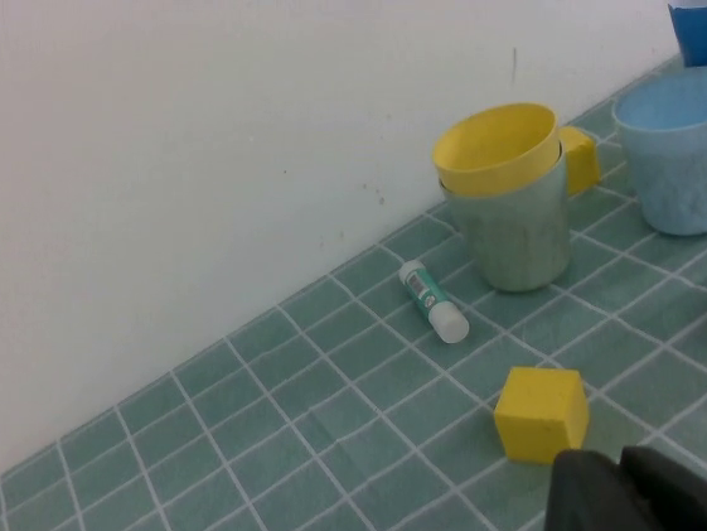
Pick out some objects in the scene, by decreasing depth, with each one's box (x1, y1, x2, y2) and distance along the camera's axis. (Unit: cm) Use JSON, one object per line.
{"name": "yellow cube", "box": [560, 127, 600, 195], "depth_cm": 56.4}
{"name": "yellow cup", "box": [432, 103, 561, 197], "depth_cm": 52.2}
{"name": "white and teal tube", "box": [398, 261, 470, 344], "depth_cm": 51.2}
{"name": "gray-green cup", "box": [442, 150, 571, 293], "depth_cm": 49.7}
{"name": "yellow cube", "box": [494, 367, 589, 464], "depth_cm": 39.0}

